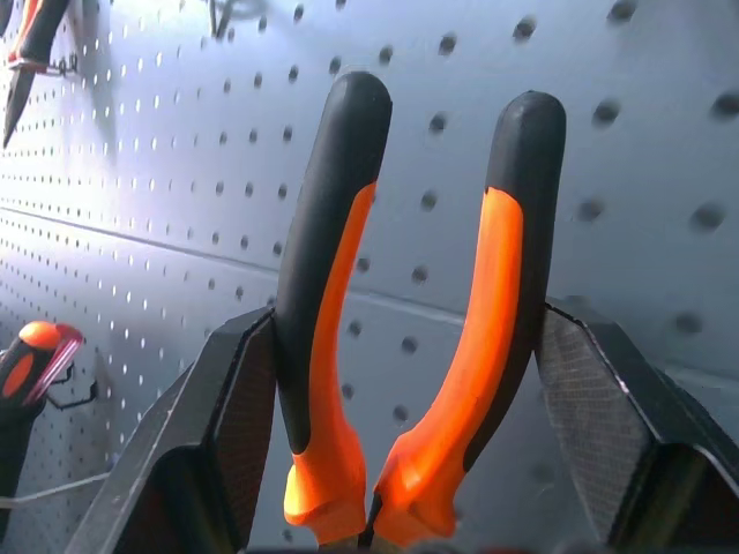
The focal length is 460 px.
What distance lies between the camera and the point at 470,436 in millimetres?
85

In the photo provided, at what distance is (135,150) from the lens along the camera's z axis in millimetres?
277

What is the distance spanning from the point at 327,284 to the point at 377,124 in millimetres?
30

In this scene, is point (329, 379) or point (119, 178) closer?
point (329, 379)

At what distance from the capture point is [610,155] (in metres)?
0.120

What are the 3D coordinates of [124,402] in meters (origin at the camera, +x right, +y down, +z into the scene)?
(-0.151, 0.080, 0.285)

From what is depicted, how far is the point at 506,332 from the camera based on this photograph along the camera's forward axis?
0.083 meters

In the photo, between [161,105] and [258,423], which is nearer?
[258,423]

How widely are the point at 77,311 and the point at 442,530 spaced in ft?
1.106

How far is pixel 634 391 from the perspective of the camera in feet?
0.214

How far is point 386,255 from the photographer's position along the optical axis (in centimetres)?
16.3

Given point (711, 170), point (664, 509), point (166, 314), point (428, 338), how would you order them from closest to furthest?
point (664, 509), point (711, 170), point (428, 338), point (166, 314)

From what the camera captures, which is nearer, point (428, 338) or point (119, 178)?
point (428, 338)

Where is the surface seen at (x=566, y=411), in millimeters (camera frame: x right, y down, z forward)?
(36, 24, 80)

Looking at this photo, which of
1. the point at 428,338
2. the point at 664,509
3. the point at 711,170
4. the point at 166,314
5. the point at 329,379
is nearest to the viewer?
the point at 664,509

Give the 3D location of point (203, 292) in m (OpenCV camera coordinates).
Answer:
(-0.081, 0.008, 0.231)

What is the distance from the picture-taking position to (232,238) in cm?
21.6

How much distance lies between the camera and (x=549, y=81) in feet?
0.419

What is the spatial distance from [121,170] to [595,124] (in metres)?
0.275

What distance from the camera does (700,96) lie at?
0.109 metres

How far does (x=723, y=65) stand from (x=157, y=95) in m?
0.258

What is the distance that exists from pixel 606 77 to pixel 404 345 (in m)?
0.099

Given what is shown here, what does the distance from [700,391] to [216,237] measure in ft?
0.655
